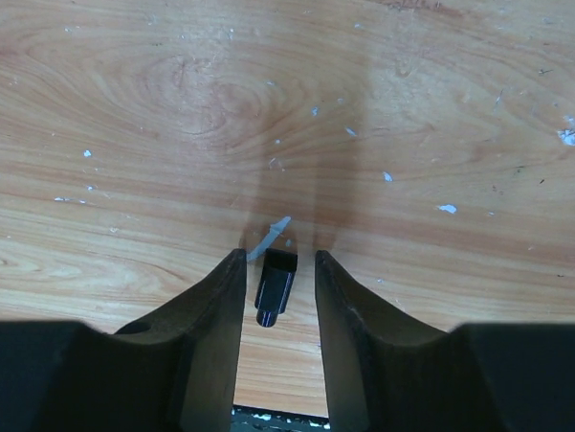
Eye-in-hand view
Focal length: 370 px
the surface at <107, 54> z distance from camera (cm): 11.6
the short black pen cap at pixel <276, 286> to the surface at <390, 215> straight line (cm): 5.2
lens-to-short black pen cap at pixel <276, 286> distance (cm): 14.7
lens-to-surface at <390, 215> distance (cm): 13.9
sensor-to-surface at <270, 368> distance (cm): 18.8
